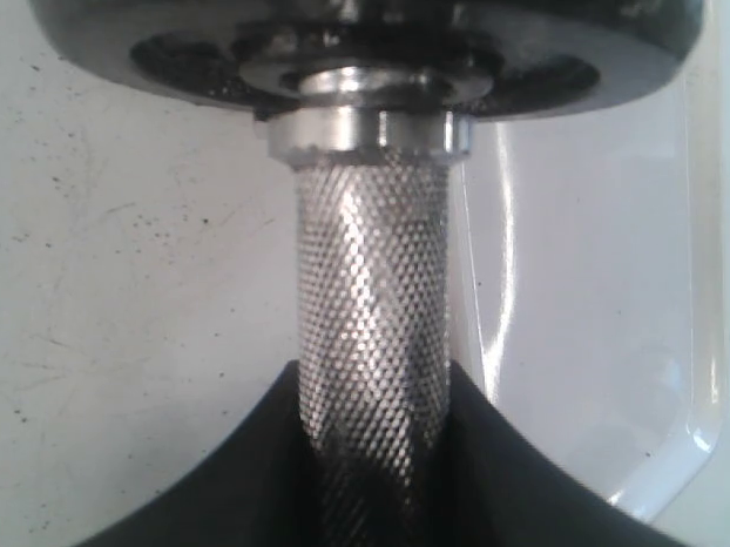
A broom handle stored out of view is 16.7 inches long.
### How far from the camera would you say the spot at (580, 325) is, in cm?
23.1 cm

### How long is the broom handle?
The broom handle is 16.7 inches long.

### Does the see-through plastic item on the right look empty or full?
It looks empty

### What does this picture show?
A close-up of a shiny metal bar with a textured grip and a collar, attached to a glossy black rounded piece, above a scuffed pale surface with a clear plastic item on the right.

### From the camera, how far is the spot at (507, 329), in cm?
20.0 cm

### Need depth of the dumbbell bar at (369, 306) from the camera. Answer in cm.
8.2 cm

